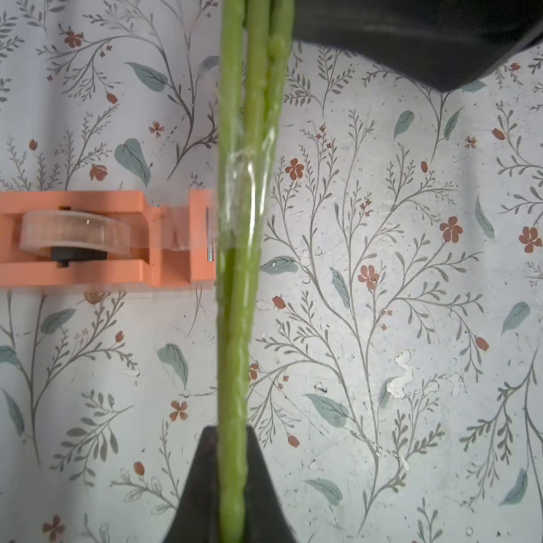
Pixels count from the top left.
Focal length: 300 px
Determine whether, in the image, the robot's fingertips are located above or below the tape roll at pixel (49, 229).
below

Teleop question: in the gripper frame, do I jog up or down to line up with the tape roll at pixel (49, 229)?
up

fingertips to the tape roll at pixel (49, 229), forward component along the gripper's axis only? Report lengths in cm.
7.0

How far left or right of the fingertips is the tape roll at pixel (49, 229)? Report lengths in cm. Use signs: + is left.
8.5

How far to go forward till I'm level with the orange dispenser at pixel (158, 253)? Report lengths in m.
0.076

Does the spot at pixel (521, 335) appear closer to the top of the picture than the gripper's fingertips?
yes

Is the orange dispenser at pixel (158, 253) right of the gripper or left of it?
left

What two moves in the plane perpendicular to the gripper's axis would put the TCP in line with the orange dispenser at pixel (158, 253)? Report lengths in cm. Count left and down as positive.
(3.8, -2.6)

